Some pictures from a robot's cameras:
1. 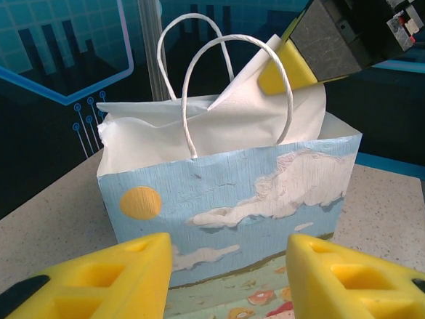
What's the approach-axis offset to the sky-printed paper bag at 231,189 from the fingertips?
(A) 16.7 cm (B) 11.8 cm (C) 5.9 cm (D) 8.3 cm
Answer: (B)
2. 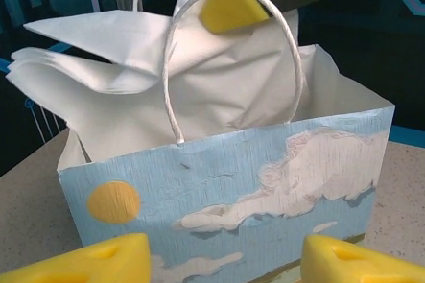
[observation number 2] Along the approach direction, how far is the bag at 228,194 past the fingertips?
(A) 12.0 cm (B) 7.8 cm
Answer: (A)
